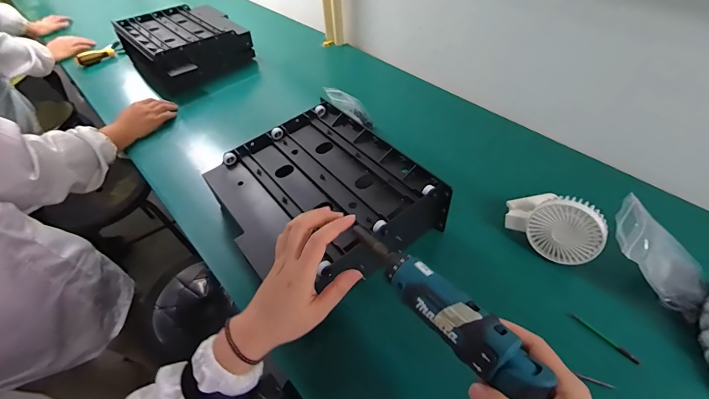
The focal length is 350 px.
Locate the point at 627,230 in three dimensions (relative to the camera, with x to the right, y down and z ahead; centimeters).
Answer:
(36.7, 4.2, 46.5)

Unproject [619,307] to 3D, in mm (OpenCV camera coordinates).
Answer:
(435, 177, 569)

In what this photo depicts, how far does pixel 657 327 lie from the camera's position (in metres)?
0.504

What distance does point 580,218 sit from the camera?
0.505m

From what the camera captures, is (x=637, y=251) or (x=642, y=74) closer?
(x=637, y=251)

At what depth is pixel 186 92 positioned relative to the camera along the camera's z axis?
961 mm

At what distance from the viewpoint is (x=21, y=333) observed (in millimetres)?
719

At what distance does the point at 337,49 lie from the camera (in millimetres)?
1154

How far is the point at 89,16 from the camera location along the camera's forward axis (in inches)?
75.92

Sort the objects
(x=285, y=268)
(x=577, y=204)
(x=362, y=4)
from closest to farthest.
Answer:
(x=285, y=268) → (x=577, y=204) → (x=362, y=4)

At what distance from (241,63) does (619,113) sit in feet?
3.102

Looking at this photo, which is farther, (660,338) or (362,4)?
(362,4)

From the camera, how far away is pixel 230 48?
994 millimetres

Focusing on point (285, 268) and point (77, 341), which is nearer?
point (285, 268)

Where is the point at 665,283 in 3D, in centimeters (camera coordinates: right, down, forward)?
(44.3, 12.0, 49.3)

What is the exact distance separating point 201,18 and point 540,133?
105.3 centimetres

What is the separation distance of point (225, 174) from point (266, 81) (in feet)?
2.845

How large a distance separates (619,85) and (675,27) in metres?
0.105

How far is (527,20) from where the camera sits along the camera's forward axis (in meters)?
0.737

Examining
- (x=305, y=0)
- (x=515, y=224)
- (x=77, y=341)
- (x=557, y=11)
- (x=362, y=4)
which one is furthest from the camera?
(x=305, y=0)

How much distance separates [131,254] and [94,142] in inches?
44.39

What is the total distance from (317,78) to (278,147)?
0.682m

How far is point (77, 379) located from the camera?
3.223 feet
